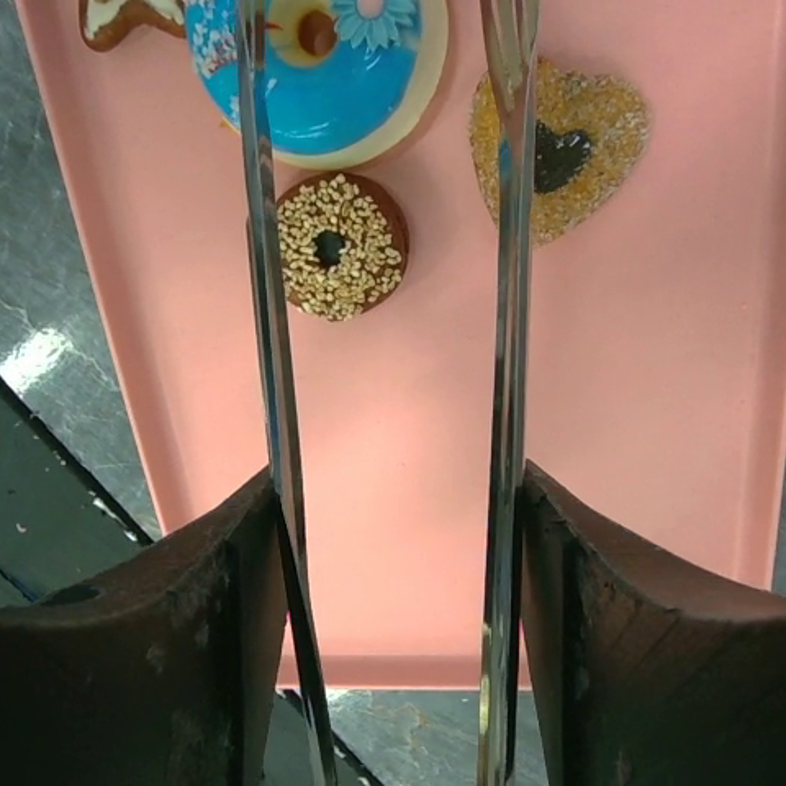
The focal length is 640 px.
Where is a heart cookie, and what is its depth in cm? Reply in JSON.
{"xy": [564, 149], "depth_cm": 18.1}
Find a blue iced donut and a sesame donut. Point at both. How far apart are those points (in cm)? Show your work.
Blue iced donut: pixel (318, 74), depth ≈ 16.3 cm
Sesame donut: pixel (331, 248), depth ≈ 19.3 cm
Difference in the image plane ≈ 3.8 cm
Depth difference = 19.3 - 16.3 = 3.0 cm
Straight-line distance = √(difference in the image plane² + depth difference²) = √(3.8² + 3.0²) = 4.8 cm
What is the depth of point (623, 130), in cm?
17.8
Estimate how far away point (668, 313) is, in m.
0.20
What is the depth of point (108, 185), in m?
0.21
